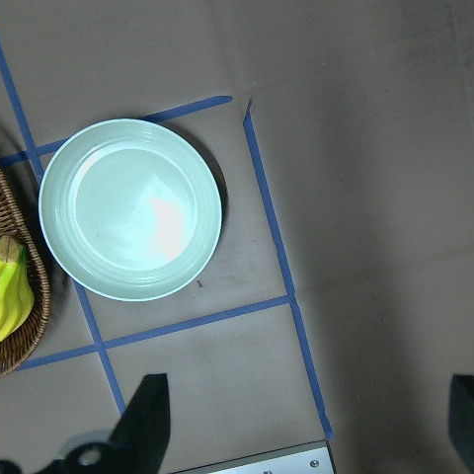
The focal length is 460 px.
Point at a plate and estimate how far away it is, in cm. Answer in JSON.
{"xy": [130, 199], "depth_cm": 51.0}
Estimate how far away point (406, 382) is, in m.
0.55
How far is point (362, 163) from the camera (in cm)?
50.6
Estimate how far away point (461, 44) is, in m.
0.49
